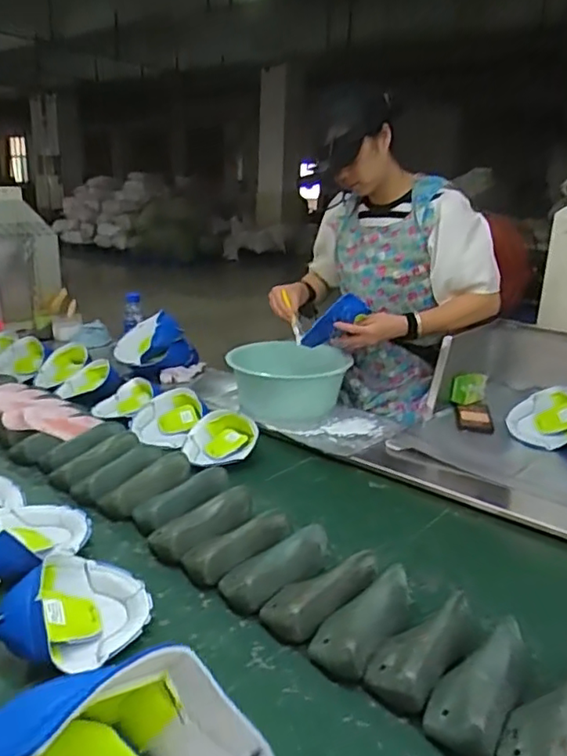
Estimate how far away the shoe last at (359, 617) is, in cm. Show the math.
Endpoints: (404, 569), (321, 668)
True size ≈ 16.7 cm
Apparent size = √((404 - 321)² + (668 - 569)²) = 129 px
Focal length ≈ 600 px
Depth = focal length × true size / apparent size = 600 × 16.7 / 129 = 77.7 cm
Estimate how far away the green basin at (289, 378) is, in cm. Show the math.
Endpoints: (225, 361), (353, 361)
True size ≈ 32.7 cm
Apparent size = 353 - 225 = 128 px
Depth = focal length × true size / apparent size = 600 × 32.7 / 128 = 153.3 cm
